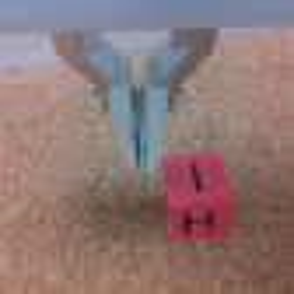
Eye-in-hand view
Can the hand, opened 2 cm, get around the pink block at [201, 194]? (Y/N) N
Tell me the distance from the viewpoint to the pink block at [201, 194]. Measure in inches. 7.5 in
